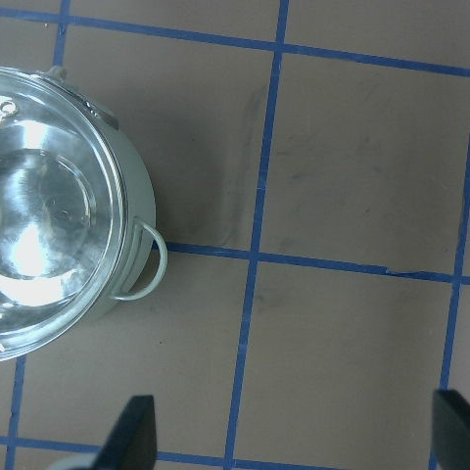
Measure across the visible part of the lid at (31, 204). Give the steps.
Actual size ≈ 22.3 cm
Edges: (31, 75), (31, 349)
Apparent size = 349 − 75 = 274 px
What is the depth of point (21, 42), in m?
0.495
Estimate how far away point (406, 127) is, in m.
0.515
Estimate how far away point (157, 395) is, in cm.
50.8
